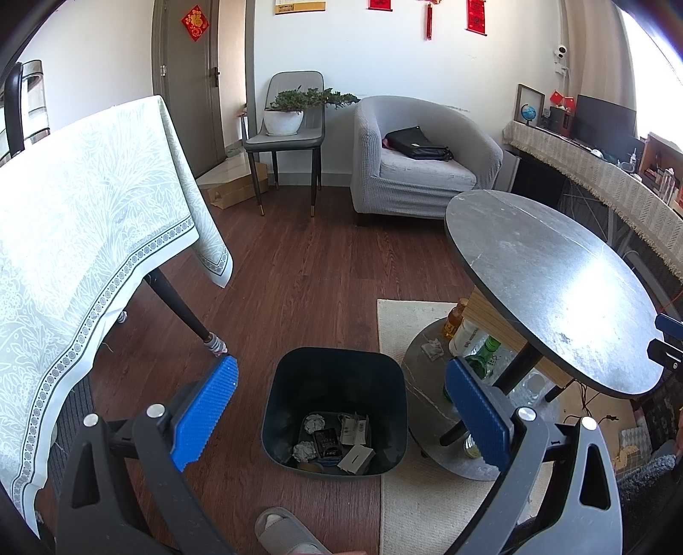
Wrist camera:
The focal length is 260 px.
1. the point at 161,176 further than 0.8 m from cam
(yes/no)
No
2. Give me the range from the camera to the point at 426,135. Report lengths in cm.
132.0 cm
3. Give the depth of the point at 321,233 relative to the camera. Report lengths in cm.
127.5 cm
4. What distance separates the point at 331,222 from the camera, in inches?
53.4 in
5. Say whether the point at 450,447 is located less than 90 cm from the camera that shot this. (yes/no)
Yes
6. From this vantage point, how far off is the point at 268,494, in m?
0.453 m
